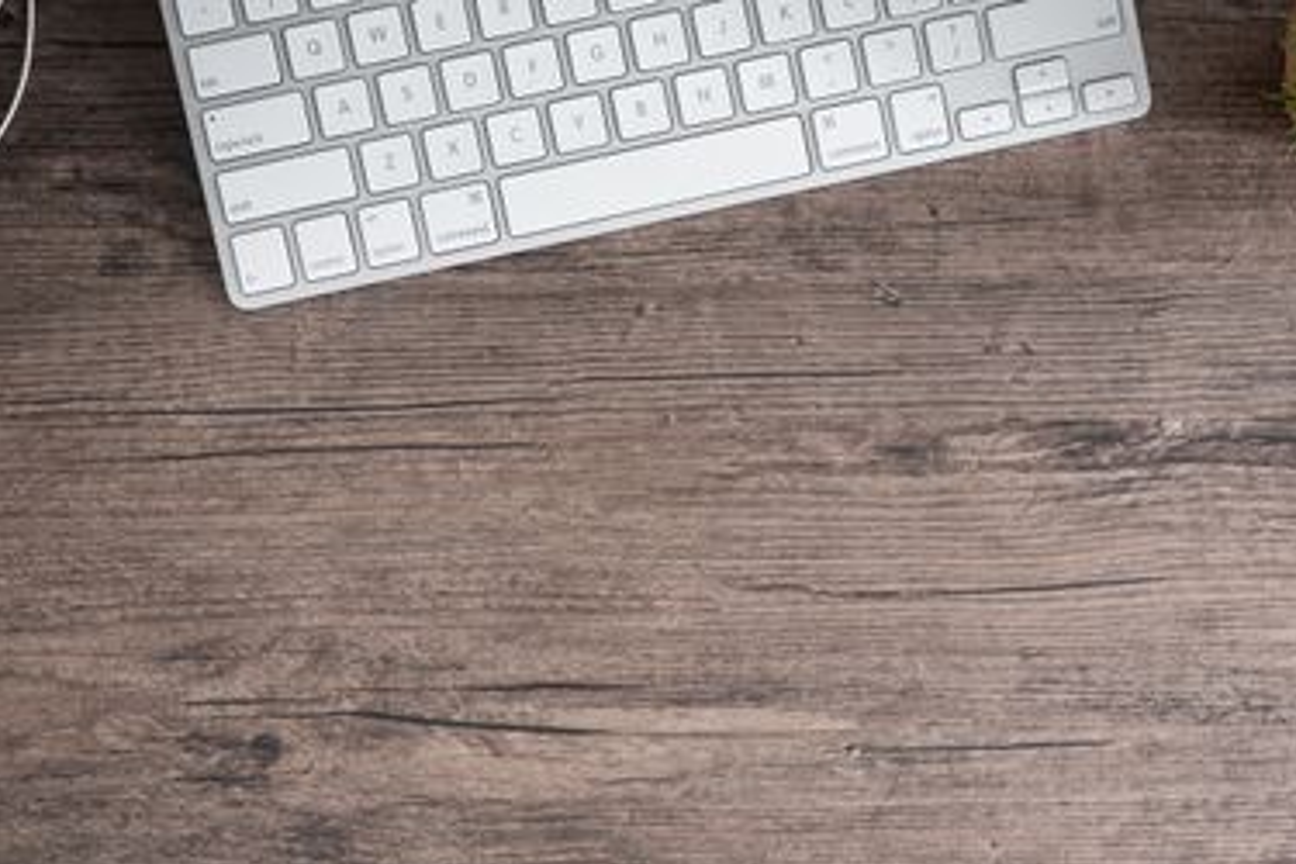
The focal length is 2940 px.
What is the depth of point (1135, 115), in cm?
89.7
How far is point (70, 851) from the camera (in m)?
0.885
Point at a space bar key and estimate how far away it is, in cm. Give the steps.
Position in the image: (654, 177)
Edge pixels: (506, 205), (806, 146)
Size in pixels = √((806 - 506)² + (205 - 146)²) = 306 px
True size ≈ 9.2 cm
Depth = focal length · true size / size in pixels = 2940 · 9.2 / 306 = 88.4 cm
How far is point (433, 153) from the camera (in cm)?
87.4
